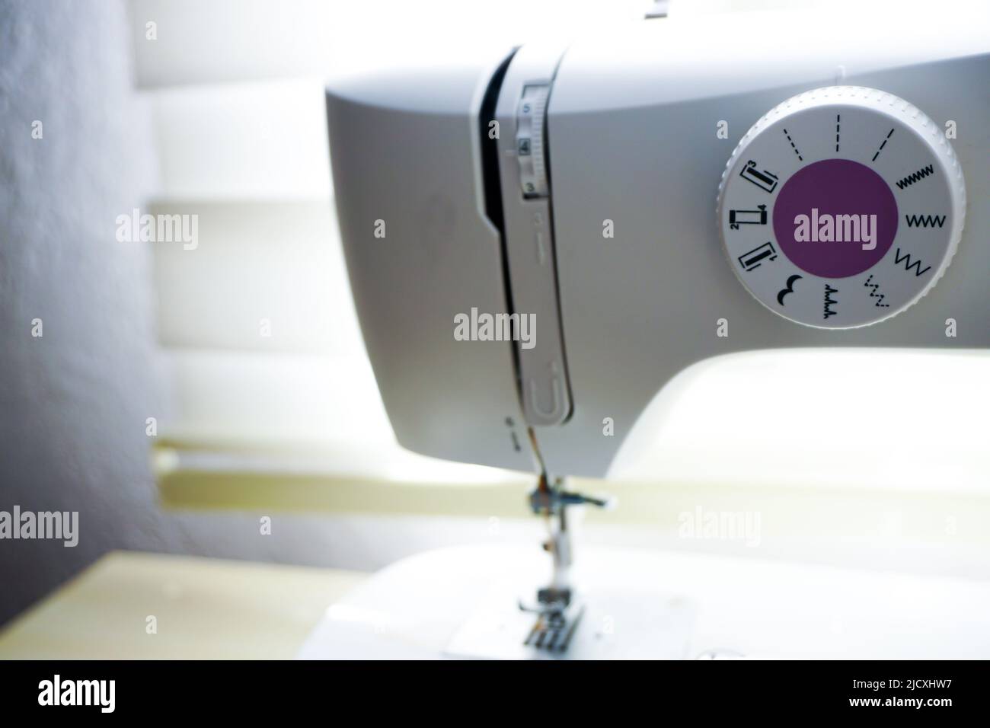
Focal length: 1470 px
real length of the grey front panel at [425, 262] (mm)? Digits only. 133
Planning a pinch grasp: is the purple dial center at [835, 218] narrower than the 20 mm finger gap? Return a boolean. False
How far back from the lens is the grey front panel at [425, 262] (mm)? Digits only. 504
